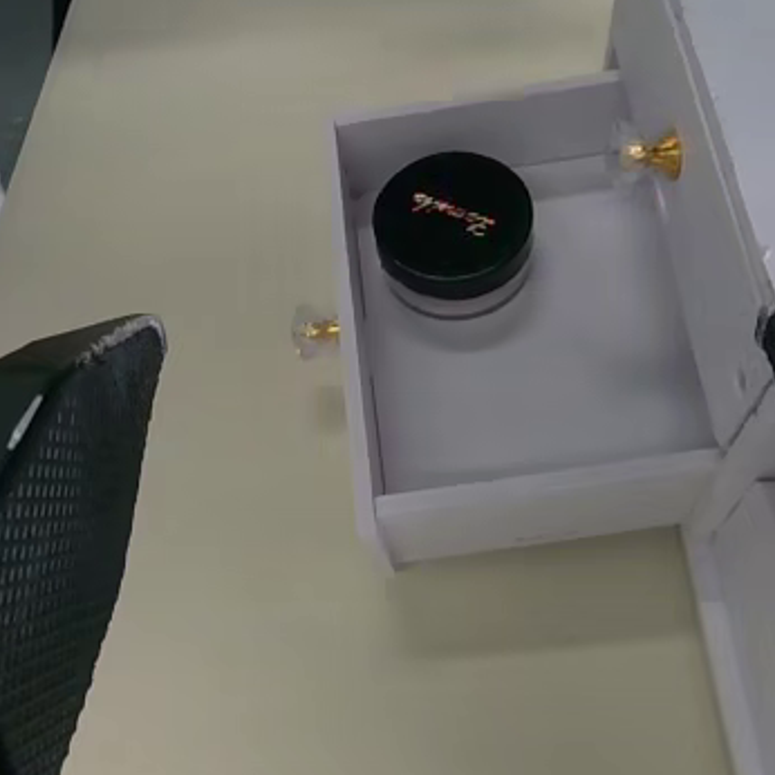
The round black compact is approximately 49 mm in width.
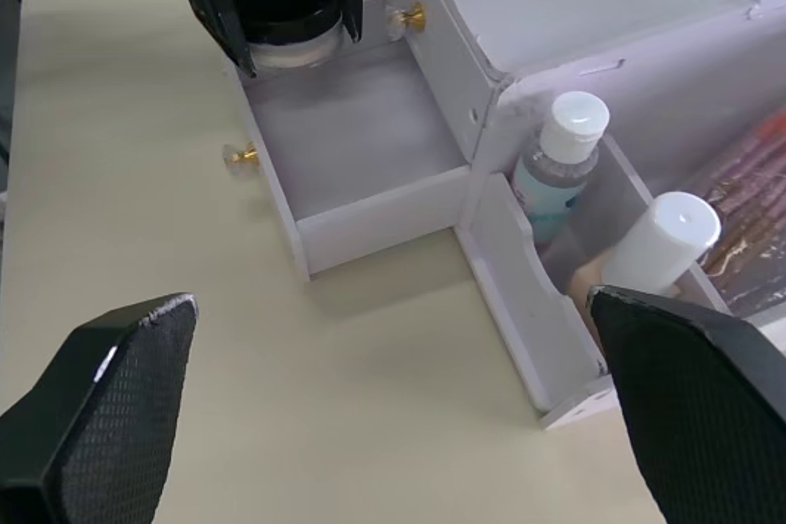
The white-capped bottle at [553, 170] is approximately 27 mm in width.
